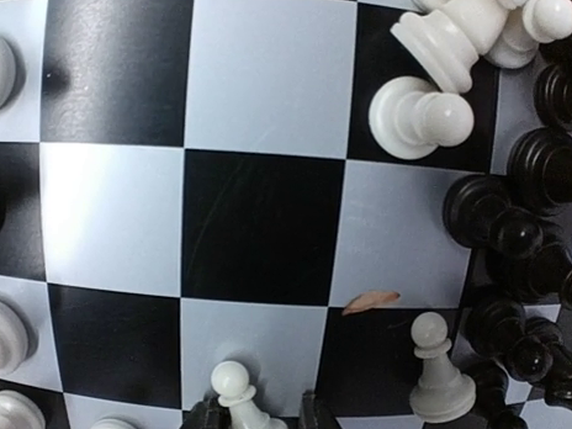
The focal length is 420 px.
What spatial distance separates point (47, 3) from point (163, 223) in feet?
0.173

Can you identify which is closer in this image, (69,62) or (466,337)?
(69,62)

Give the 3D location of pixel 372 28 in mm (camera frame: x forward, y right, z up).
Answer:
(76, 17, 36)

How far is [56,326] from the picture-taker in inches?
3.39

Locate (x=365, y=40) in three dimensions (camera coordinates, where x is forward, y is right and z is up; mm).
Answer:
(76, 16, 34)

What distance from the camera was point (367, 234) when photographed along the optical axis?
0.281ft

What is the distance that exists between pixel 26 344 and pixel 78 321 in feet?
0.056

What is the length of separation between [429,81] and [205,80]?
0.044 meters

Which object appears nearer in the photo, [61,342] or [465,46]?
[465,46]

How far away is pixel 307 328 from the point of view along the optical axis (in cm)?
9.0

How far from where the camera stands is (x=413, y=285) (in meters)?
0.089

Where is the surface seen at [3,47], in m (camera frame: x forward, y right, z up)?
(0.067, -0.057, 0.034)

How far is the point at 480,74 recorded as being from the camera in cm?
7.9

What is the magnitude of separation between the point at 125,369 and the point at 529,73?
0.375ft

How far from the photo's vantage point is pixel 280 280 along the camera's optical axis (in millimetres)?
87

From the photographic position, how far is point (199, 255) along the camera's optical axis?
84 mm

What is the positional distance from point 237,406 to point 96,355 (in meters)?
0.035

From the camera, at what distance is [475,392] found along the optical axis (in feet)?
0.276

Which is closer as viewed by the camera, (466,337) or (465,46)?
(465,46)

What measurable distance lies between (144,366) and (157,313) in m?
0.015

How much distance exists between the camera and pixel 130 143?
78 millimetres
